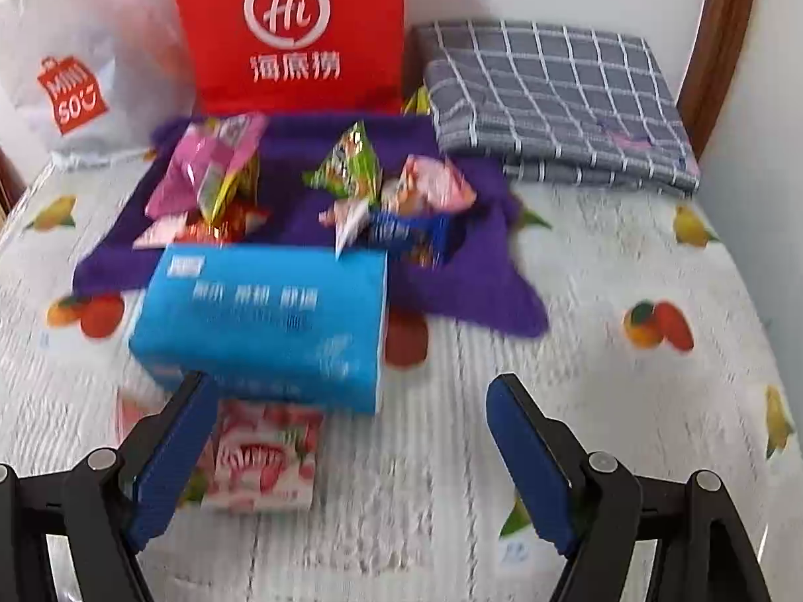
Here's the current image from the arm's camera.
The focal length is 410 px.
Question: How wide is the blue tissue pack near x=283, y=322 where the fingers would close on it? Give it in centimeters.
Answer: Approx. 9.6 cm.

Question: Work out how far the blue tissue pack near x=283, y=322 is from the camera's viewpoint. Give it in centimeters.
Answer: Approx. 22.4 cm.

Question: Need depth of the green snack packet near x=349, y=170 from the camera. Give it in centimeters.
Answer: Approx. 33.4 cm.

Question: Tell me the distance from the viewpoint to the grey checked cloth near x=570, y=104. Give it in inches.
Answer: Approx. 15.2 in.

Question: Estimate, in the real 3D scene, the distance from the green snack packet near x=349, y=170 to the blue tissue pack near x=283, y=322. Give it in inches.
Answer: Approx. 6.3 in.

